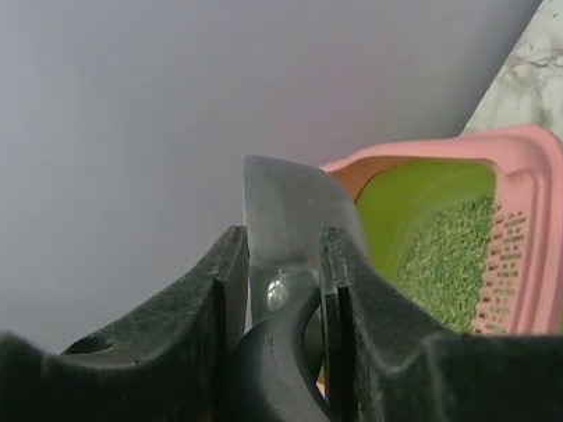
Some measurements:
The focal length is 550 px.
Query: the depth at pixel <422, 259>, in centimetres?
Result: 63.6 centimetres
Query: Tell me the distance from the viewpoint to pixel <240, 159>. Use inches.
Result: 28.0 inches
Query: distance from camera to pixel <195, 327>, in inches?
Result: 3.3 inches
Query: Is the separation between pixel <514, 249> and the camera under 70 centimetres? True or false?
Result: true
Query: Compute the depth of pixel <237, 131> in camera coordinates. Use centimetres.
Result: 69.1 centimetres
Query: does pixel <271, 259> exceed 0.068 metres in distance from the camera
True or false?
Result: true
